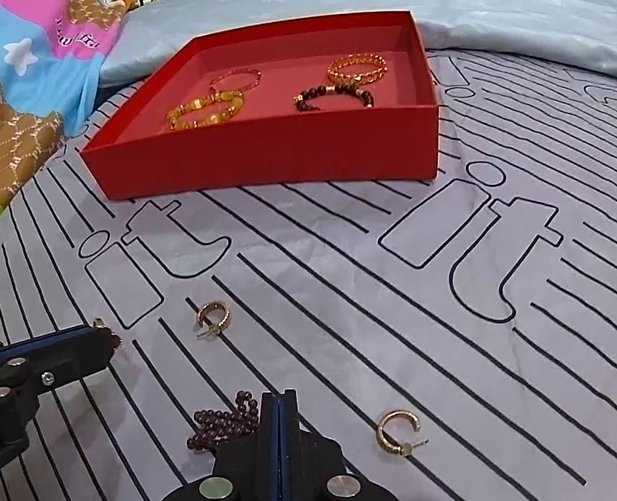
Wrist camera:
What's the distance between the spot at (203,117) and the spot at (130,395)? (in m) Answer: 0.26 metres
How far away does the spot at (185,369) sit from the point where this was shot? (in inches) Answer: 7 inches
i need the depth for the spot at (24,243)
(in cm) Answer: 29 centimetres
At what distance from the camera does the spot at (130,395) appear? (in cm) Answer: 18 centimetres
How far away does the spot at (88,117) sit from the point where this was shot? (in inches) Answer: 19 inches
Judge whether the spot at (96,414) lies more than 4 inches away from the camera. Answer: yes
